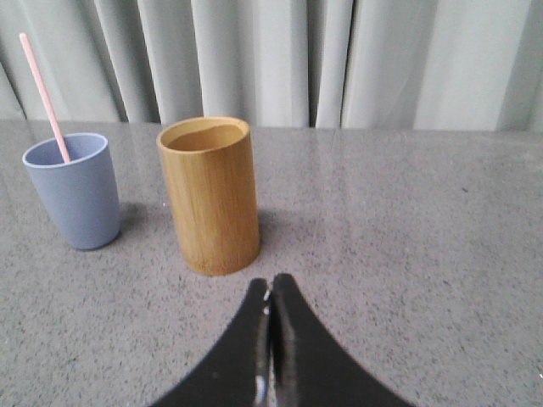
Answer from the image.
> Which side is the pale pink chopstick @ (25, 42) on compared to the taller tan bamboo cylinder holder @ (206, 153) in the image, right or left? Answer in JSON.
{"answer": "left"}
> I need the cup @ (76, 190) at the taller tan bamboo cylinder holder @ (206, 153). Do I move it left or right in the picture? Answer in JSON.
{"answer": "right"}
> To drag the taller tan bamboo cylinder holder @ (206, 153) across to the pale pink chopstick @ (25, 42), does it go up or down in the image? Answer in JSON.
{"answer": "up"}
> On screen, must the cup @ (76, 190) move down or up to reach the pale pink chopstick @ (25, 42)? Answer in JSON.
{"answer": "up"}
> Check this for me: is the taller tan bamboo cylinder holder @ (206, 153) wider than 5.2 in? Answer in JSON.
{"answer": false}
